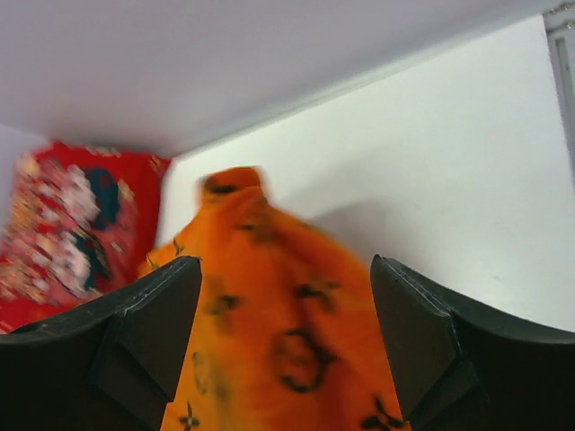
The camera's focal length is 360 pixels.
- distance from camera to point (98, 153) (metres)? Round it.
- It's about 0.89 metres away.
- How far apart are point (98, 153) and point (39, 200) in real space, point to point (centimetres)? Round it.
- Close to 18 centimetres.
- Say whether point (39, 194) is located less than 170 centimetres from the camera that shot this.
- Yes
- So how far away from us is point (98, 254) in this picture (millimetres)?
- Its depth is about 831 millimetres.
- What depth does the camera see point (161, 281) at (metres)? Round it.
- Roughly 0.11 metres.
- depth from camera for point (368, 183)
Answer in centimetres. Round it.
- About 55 centimetres from the camera.
